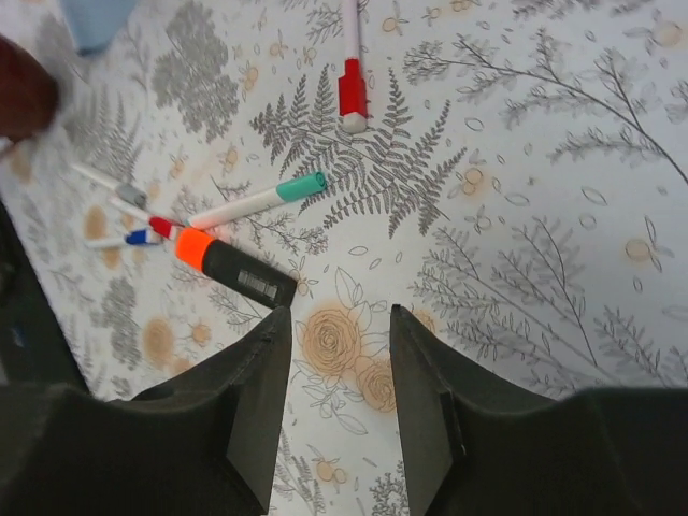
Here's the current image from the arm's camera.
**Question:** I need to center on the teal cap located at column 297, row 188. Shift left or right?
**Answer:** left

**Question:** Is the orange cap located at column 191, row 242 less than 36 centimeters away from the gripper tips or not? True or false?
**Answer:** true

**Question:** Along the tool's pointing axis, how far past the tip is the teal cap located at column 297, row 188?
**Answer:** 12.1 centimeters

